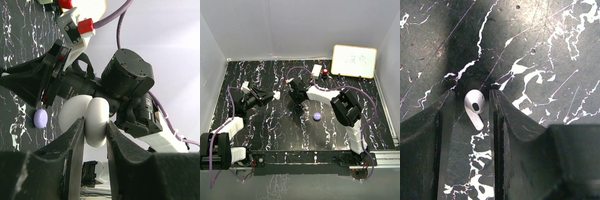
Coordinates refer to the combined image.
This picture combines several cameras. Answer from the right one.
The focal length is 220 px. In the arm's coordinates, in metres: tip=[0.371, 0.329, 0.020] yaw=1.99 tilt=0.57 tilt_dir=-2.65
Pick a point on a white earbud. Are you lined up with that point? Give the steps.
White earbud: at (474, 106)
Where the gripper would land: (471, 93)
Error right in the picture ≈ 0.002 m
Error up in the picture ≈ -0.008 m
Picture right, in the arm's axes = (cos(yaw), sin(yaw)) = (cos(1.99), sin(1.99)) = (-0.407, 0.913)
Picture up, in the arm's axes = (-sin(yaw), cos(yaw)) = (-0.913, -0.407)
Move = error right × picture right + error up × picture up = 0.002 × (-0.407, 0.913) + (-0.008) × (-0.913, -0.407) = (0.006, 0.005) m
Goal = tip + move = (0.371, 0.329) + (0.006, 0.005) = (0.377, 0.334) m
Distance to move = √(0.006² + 0.005²) = 0.008 m
Lined up (within 0.02 m)? 0.008 < 0.02, so yes
